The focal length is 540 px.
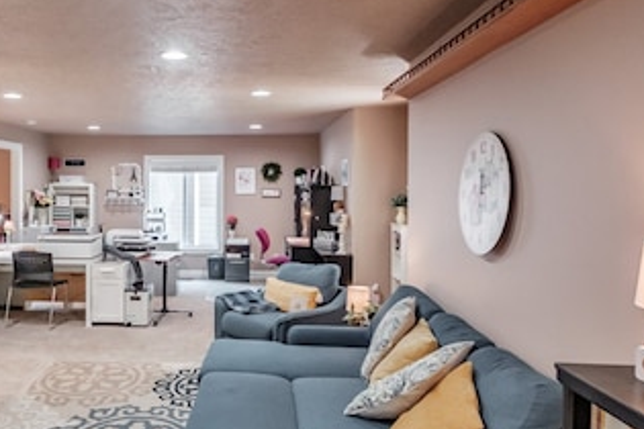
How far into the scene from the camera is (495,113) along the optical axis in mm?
2686

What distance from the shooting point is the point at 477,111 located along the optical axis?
2.90 m

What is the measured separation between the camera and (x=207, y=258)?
8.65 meters

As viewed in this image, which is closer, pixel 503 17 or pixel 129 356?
pixel 503 17

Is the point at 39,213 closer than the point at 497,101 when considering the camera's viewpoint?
No

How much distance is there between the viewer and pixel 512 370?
216 centimetres

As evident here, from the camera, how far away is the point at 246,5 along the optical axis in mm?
2466

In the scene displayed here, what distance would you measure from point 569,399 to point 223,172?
771 centimetres

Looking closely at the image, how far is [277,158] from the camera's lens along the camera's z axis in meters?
8.93

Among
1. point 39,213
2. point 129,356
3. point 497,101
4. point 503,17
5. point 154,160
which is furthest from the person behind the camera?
point 154,160

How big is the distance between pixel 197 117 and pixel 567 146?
4971 millimetres

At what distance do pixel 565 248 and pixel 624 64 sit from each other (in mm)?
658

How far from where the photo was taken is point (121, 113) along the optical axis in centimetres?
584

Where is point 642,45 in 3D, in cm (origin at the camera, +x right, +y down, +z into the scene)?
(89, -49, 175)

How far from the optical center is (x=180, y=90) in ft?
14.9

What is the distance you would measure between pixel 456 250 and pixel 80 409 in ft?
8.50

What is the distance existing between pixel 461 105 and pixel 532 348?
1.35 metres

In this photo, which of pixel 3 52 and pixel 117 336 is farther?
pixel 117 336

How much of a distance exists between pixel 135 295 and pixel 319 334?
8.59 ft

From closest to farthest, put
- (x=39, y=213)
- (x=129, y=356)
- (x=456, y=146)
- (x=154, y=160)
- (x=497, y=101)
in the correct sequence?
(x=497, y=101) < (x=456, y=146) < (x=129, y=356) < (x=39, y=213) < (x=154, y=160)

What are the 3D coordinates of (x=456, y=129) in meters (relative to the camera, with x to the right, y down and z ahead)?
(0.71, -0.48, 3.18)

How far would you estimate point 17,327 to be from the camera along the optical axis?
5.20m

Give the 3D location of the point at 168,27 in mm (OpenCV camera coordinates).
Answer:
(-828, -1002, 2734)
